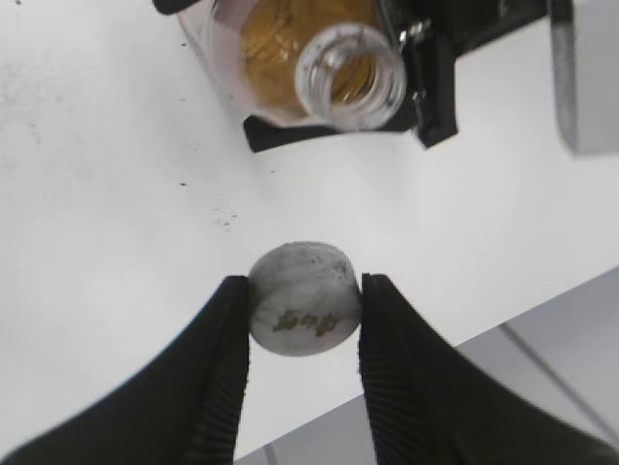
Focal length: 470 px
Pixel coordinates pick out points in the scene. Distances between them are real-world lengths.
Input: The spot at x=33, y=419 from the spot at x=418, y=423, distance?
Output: 44.7 cm.
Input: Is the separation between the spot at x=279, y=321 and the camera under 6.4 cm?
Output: Nope.
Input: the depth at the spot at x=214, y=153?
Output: 35.2 cm.
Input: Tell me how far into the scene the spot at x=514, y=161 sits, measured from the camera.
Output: 44.7 cm.
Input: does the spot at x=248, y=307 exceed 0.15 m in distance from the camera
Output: Nope.
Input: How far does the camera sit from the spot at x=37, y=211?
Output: 33.2 cm.
